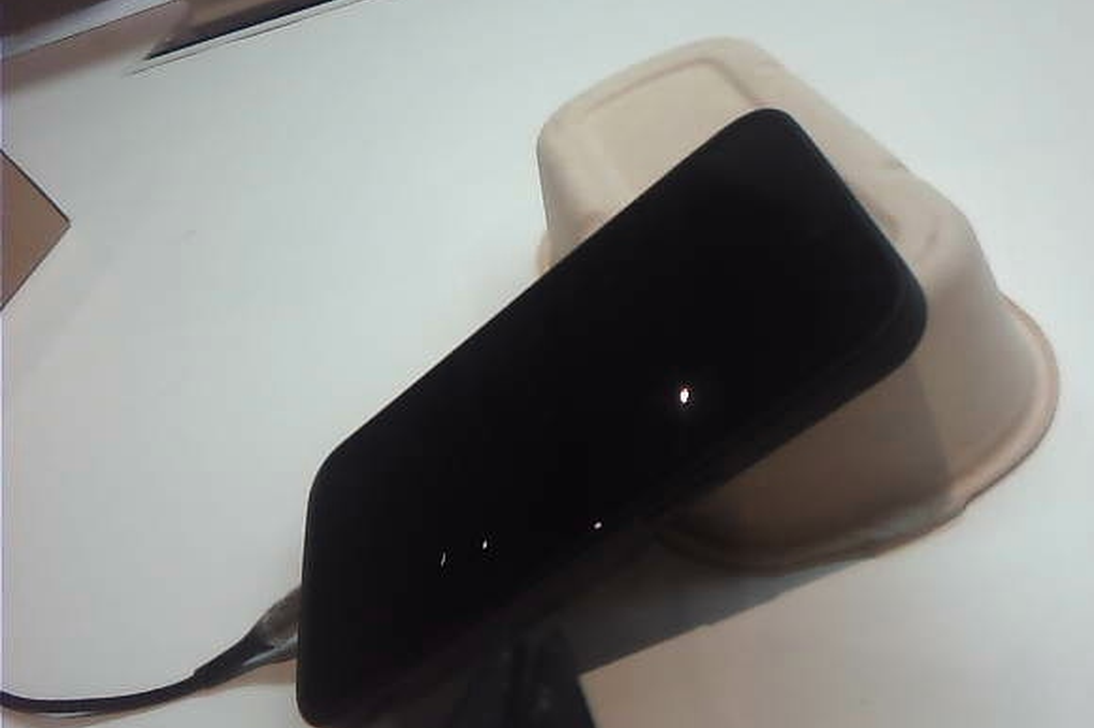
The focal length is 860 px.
**How long is the black phone, as best you can tell? A rough figure will do. Use a full sentence.**
In real life, the black phone is about 16 cm long.

